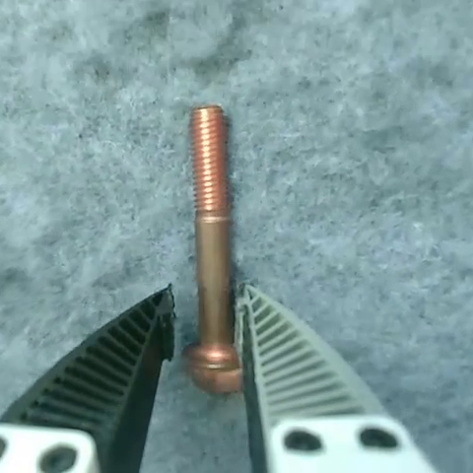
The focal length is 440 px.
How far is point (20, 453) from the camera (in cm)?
6.9
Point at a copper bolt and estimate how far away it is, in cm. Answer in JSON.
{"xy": [213, 246], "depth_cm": 11.8}
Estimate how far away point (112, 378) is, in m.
0.09
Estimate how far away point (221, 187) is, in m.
0.12
